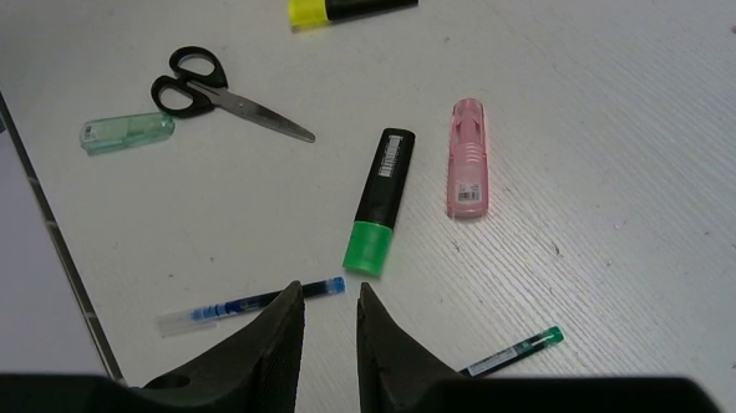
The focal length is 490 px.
The left/right gap between the gripper fingers and the pink marker at (467, 176) measures 8 centimetres right.
Of the blue pen at (182, 322) and the green-black marker at (376, 217), the one the claw is nearest to is the green-black marker.
The depth of the pink marker at (467, 176) is 32 centimetres.
